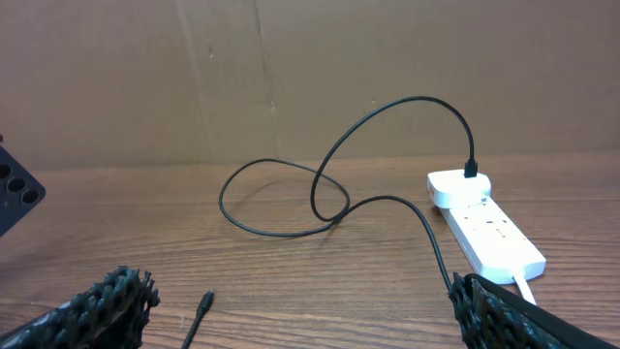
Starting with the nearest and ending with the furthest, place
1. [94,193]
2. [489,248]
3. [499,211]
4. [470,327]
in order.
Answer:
1. [470,327]
2. [489,248]
3. [499,211]
4. [94,193]

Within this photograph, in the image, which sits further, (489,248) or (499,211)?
(499,211)

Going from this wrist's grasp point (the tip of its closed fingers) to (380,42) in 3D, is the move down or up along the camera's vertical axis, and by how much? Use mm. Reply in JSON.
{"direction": "up", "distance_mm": 252}

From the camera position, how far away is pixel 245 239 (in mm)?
418

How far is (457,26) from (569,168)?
0.942ft

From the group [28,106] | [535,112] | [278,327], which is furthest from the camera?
[28,106]

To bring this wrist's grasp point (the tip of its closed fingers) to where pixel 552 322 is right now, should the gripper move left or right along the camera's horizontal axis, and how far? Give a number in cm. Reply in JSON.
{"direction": "right", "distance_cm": 5.1}

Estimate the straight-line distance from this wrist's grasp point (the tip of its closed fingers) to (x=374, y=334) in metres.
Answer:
0.218

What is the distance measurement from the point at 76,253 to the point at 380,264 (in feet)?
1.342

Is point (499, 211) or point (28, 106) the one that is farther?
point (28, 106)

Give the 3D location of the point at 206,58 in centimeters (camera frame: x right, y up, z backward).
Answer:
(-18.6, 21.1, -58.1)

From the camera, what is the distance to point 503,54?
505 millimetres

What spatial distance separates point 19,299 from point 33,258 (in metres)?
0.089

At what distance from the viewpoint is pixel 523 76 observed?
51.5 cm

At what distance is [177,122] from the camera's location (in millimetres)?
652

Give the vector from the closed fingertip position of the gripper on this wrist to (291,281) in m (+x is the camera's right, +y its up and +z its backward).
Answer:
(-0.018, -0.084, -0.247)

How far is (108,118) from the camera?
2.225 feet

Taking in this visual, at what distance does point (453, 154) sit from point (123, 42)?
661mm

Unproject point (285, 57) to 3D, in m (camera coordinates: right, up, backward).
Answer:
(-0.039, 0.204, -0.557)

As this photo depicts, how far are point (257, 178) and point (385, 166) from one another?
0.235 meters

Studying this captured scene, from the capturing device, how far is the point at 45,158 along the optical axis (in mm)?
762

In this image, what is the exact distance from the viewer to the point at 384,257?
35.9cm

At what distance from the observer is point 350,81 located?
559mm

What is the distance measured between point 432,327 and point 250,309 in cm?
17.1

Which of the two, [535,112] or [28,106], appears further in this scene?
[28,106]

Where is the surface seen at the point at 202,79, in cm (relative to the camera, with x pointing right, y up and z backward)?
(-20.0, 17.9, -60.0)

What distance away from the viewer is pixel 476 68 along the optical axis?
520 mm
